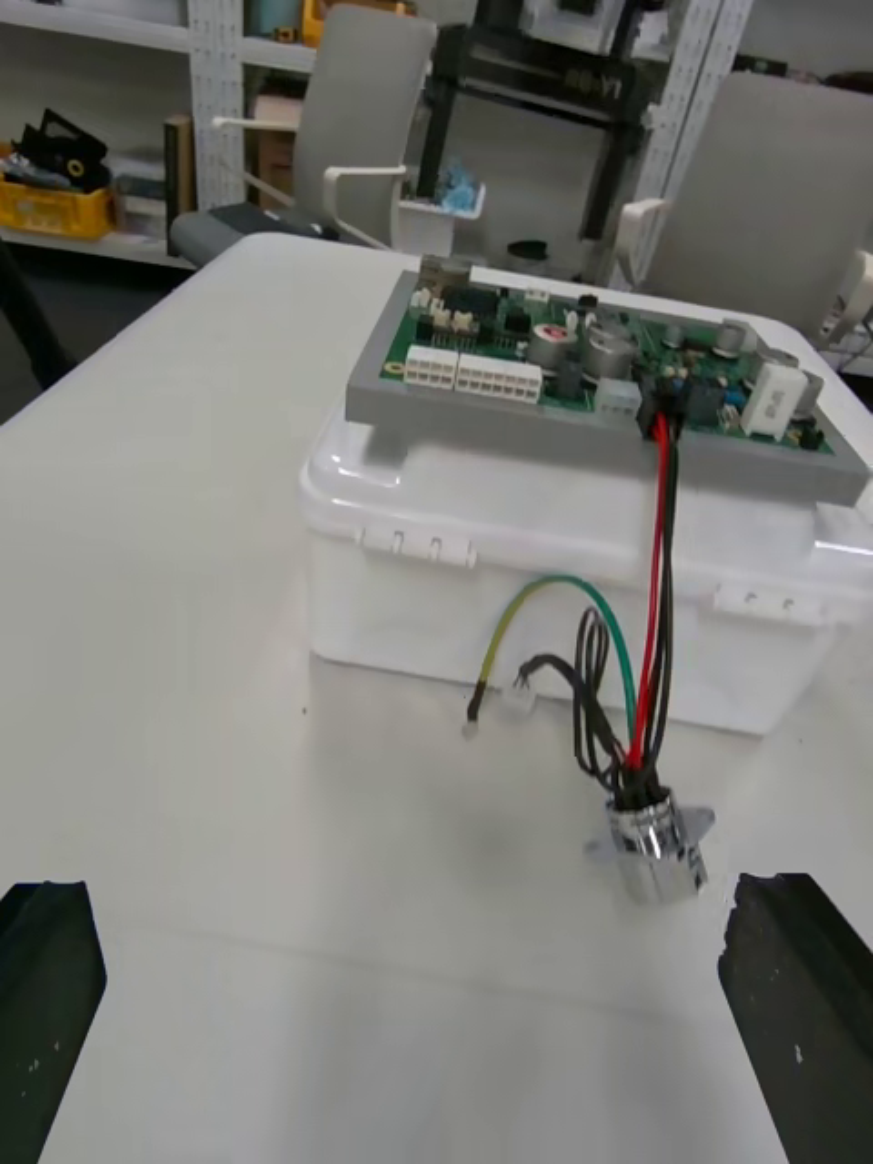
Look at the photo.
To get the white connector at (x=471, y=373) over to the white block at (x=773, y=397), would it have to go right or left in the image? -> Right.
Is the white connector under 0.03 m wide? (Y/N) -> Y.
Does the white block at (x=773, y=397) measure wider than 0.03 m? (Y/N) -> N.
